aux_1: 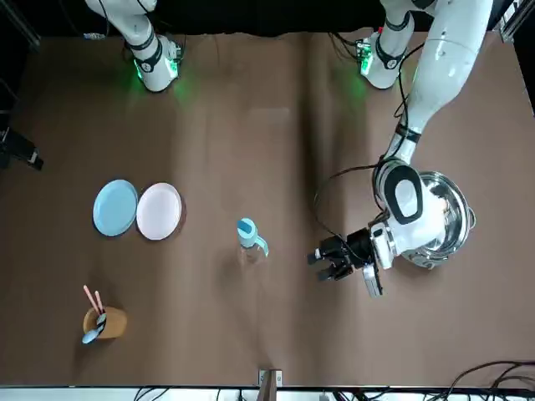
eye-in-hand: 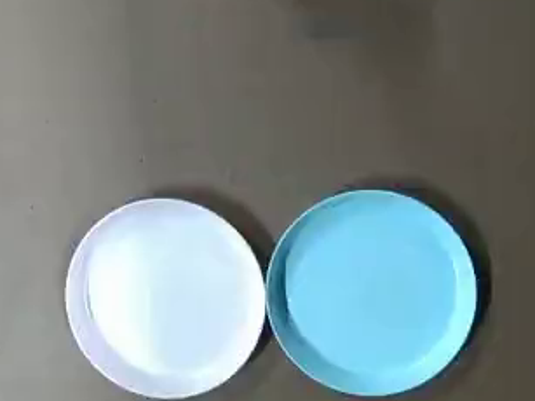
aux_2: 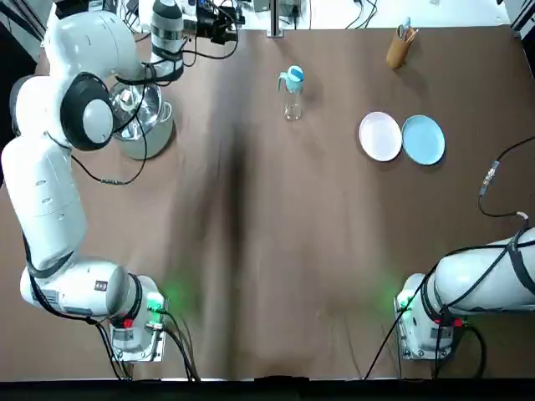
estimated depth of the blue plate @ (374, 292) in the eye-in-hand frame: 60 cm
